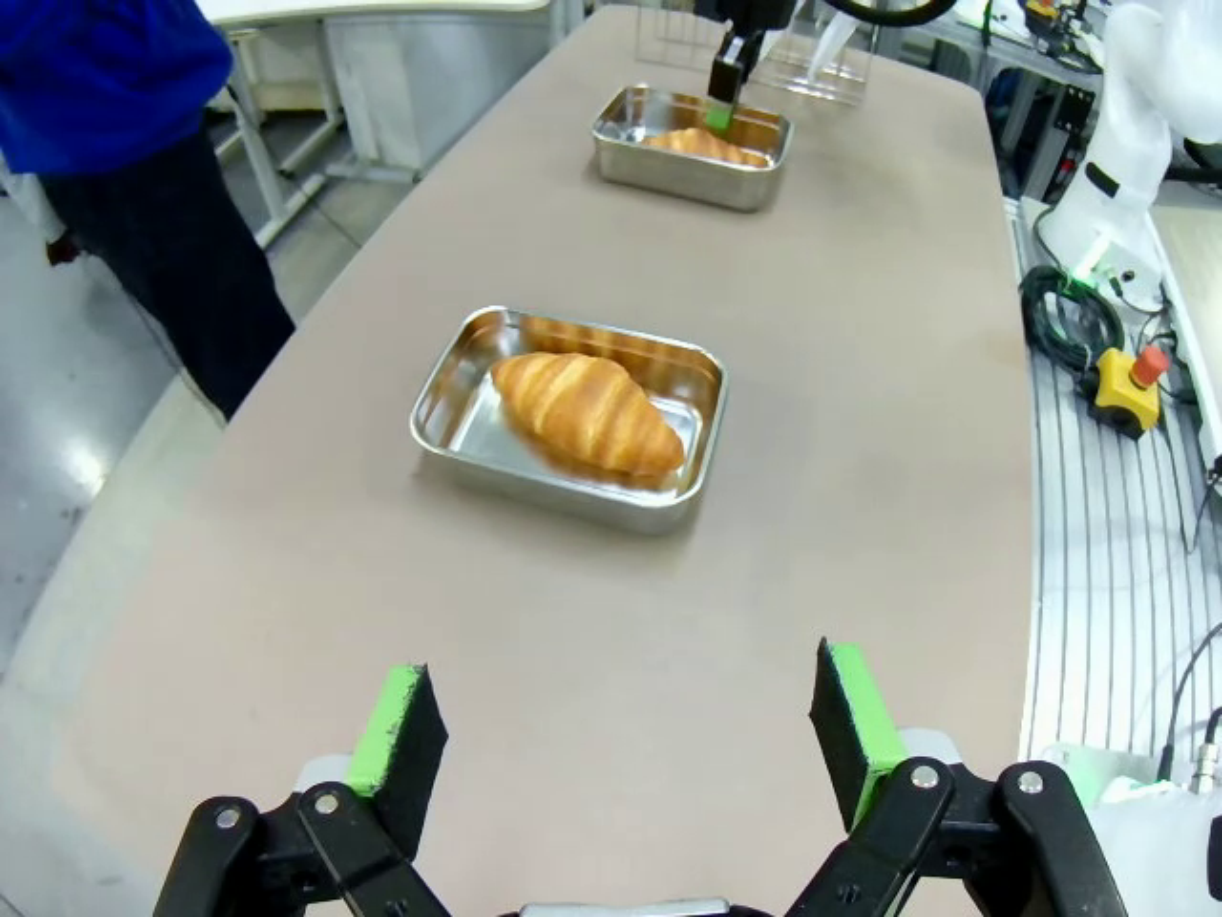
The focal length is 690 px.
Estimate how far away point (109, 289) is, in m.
1.865
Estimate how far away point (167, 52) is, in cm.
50.3
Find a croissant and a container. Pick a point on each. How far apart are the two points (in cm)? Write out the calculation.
Croissant: at (579, 402), depth ≈ 43.6 cm
Container: at (464, 430), depth ≈ 47.5 cm
Difference in the image plane ≈ 8.3 cm
Depth difference = 47.5 - 43.6 = 3.9 cm
Total distance = √(difference in the image plane² + depth difference²) = √(8.3² + 3.9²) = 9.2 cm
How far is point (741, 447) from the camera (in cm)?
47.6
